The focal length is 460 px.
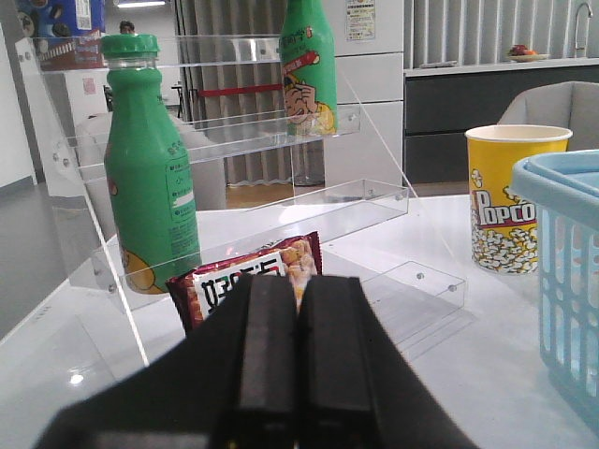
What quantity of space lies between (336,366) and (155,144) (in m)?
0.310

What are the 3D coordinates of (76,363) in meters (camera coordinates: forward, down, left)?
(0.469, 0.162, 0.227)

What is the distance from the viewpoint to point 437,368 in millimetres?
426

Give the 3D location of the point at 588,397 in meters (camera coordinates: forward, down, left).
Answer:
(0.344, 0.144, -0.215)

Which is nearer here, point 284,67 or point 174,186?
point 174,186

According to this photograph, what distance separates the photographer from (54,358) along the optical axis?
0.479 meters

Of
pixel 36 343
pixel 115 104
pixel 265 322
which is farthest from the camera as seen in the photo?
pixel 36 343

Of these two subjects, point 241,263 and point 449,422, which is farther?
point 241,263

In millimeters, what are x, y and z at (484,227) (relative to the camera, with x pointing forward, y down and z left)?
(591, 31, -236)

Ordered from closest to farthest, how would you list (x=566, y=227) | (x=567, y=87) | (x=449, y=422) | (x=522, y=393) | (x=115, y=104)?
(x=449, y=422)
(x=566, y=227)
(x=115, y=104)
(x=522, y=393)
(x=567, y=87)

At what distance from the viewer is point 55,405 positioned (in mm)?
409

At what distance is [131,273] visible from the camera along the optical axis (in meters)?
0.377

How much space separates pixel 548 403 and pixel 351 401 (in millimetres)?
384

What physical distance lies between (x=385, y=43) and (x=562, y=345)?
310.2 centimetres

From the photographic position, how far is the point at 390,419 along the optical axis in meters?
0.068

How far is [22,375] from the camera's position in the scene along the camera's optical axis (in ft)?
1.486

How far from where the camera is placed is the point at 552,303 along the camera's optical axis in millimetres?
373

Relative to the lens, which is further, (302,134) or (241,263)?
(302,134)

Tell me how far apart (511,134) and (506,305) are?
233mm

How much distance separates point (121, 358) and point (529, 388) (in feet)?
1.266

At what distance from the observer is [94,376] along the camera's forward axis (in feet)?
1.465

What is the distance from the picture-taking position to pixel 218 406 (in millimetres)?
67
